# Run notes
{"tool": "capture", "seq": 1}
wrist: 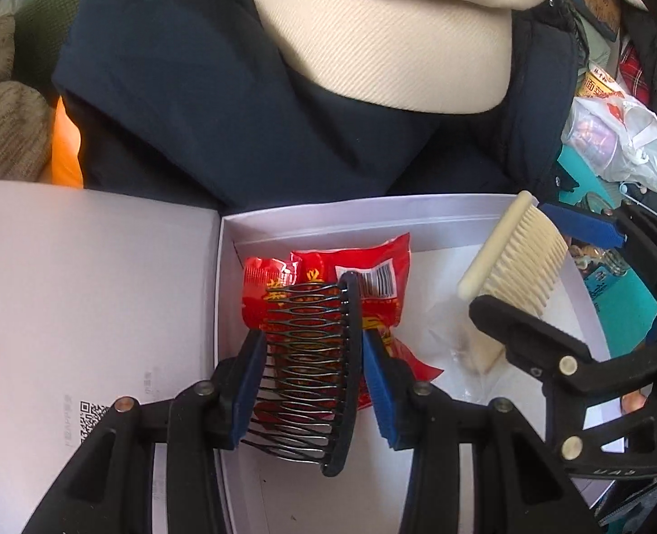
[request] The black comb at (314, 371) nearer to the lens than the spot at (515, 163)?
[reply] Yes
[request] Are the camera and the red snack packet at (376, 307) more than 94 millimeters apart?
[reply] Yes
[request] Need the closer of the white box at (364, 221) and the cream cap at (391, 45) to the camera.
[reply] The cream cap
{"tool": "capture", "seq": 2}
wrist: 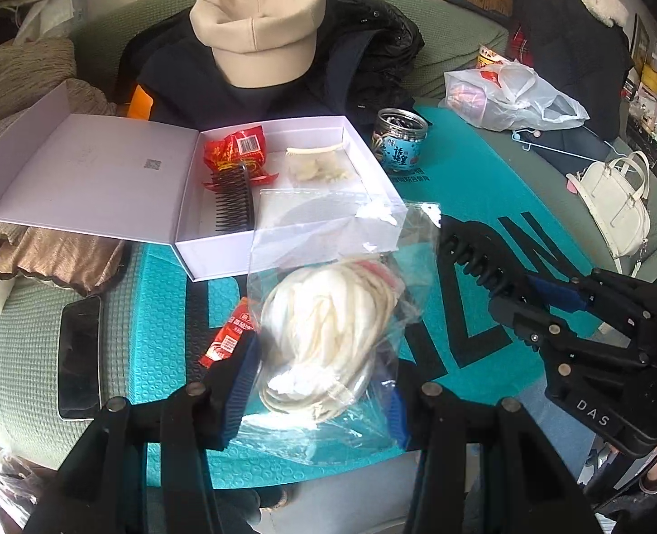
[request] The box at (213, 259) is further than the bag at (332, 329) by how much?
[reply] 177 millimeters
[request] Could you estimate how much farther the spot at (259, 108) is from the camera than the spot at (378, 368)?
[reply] 285 millimeters
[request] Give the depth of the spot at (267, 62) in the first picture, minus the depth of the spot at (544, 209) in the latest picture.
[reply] -337 millimeters
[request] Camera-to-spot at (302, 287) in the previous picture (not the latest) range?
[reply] 136 millimeters
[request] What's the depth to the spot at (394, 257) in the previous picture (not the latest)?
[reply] 132 millimeters
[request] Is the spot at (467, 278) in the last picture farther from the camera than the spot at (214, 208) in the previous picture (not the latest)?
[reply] Yes
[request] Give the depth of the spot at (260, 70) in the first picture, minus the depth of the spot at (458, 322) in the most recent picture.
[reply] -198 millimeters
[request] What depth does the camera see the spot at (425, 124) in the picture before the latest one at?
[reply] 119 millimeters
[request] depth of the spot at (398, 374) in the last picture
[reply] 92 millimeters
